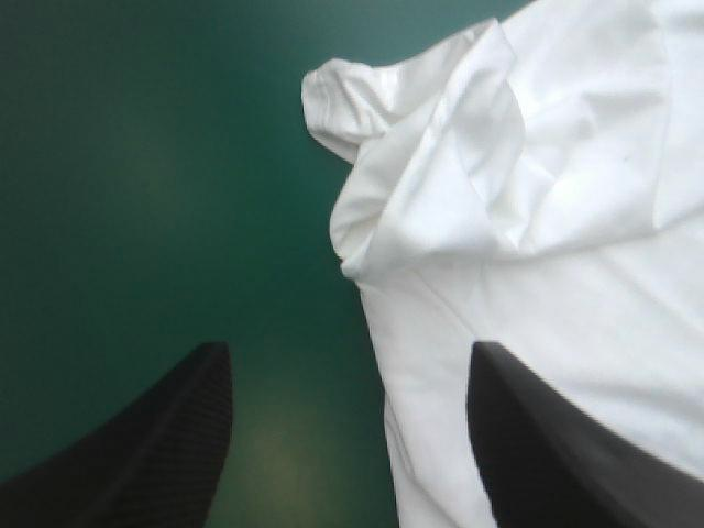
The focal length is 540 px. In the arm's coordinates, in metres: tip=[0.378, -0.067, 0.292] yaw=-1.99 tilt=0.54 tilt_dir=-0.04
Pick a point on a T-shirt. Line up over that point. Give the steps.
T-shirt: at (550, 221)
Where the gripper would land: (427, 333)
Offset right in the picture ≈ 0.072 m
Offset up in the picture ≈ 0.062 m
Picture right, in the arm's axes = (cos(yaw), sin(yaw)) = (cos(-1.99), sin(-1.99)) = (-0.407, -0.913)
Picture up, in the arm's axes = (-sin(yaw), cos(yaw)) = (0.913, -0.407)
Move = offset right · picture right + offset up · picture up = 0.072 · (-0.407, -0.913) + 0.062 · (0.913, -0.407) = (0.027, -0.091) m
Goal = tip + move = (0.378, -0.067) + (0.027, -0.091) = (0.405, -0.158) m
Length of the move = √(0.027² + (-0.091)²) = 0.095 m
Lined up before the move (within 0.02 m)? 0.095 ≥ 0.02, so no
